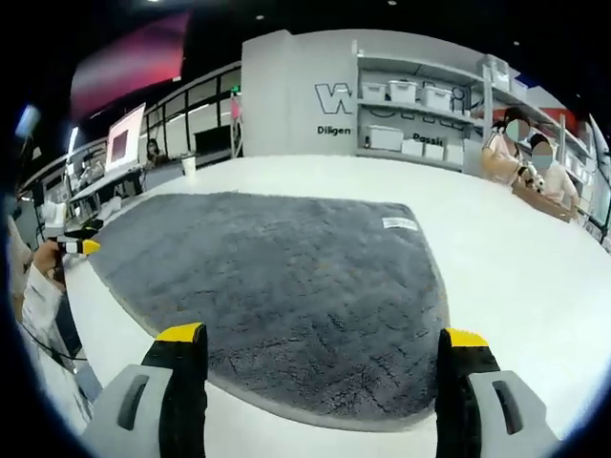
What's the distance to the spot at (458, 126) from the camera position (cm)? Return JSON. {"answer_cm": 191.2}
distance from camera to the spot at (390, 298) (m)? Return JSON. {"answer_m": 0.159}
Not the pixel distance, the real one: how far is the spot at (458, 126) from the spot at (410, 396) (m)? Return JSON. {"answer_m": 3.063}
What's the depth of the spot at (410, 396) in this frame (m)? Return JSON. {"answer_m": 0.084}
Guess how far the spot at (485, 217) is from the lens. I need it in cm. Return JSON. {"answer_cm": 33.1}
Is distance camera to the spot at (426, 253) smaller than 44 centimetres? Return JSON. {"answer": true}
